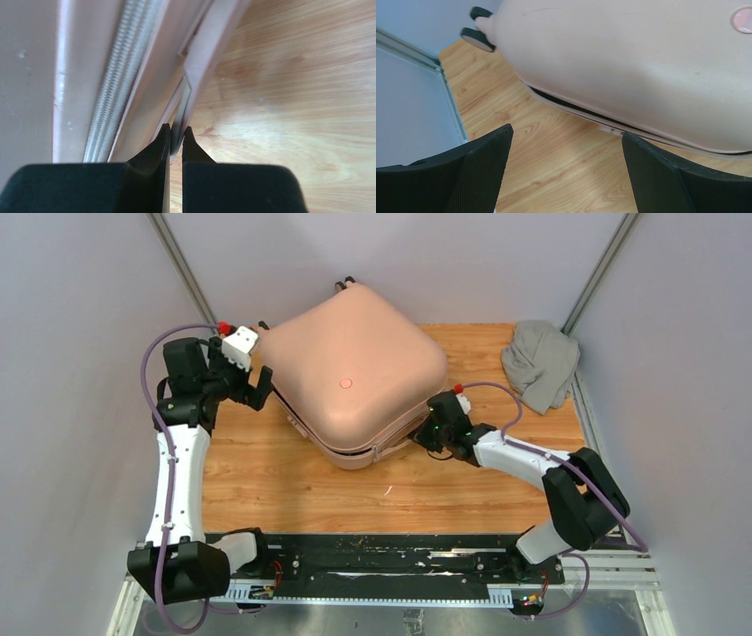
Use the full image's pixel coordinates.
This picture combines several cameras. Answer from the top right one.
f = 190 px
Question: What depth does the camera see the luggage @ x=642, y=67 at (inches)?
Answer: 7.5 inches.

Question: Is the tool tip left of the luggage @ x=642, y=67? Answer yes or no.
Answer: Yes.

